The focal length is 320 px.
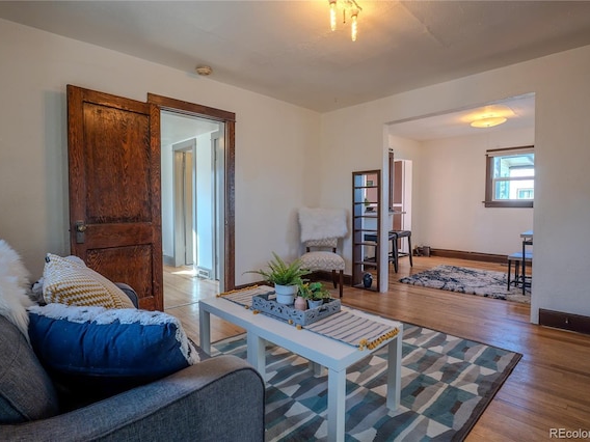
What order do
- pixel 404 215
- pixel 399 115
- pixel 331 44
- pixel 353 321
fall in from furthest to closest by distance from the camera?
pixel 404 215 → pixel 399 115 → pixel 331 44 → pixel 353 321

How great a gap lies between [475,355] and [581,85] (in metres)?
2.39

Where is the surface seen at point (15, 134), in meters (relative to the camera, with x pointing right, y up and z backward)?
(-2.08, 0.64, -2.33)

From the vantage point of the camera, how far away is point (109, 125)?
2.61 metres

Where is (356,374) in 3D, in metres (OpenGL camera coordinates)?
(0.39, -0.98, -2.08)

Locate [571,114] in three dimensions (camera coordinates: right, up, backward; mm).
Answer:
(2339, 901, -2815)

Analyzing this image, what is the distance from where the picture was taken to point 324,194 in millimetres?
4716

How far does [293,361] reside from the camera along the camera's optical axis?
2231 millimetres

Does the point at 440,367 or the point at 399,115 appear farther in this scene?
the point at 399,115

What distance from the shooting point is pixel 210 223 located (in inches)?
186

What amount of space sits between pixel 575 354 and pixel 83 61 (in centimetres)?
441

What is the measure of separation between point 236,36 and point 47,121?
1624 millimetres

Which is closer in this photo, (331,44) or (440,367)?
(440,367)

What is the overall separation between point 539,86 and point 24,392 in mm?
3912

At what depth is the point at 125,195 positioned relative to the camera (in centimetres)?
273

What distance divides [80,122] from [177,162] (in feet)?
10.6

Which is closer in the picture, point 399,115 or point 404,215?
point 399,115

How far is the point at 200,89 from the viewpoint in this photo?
11.0 ft

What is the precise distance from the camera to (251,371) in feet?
3.05

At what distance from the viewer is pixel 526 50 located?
2.79m

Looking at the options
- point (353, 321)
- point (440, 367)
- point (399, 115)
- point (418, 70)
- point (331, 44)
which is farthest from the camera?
point (399, 115)

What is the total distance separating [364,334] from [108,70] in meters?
2.93

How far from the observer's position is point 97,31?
7.97 ft
